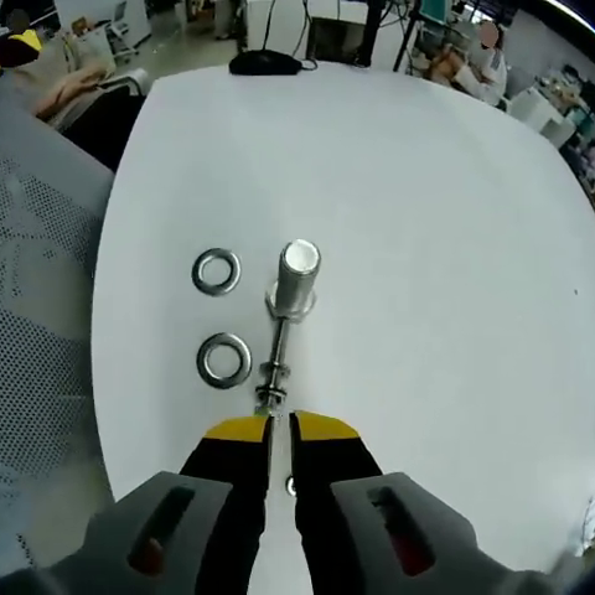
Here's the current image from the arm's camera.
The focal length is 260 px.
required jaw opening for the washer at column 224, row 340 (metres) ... 0.036
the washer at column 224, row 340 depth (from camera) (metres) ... 0.173
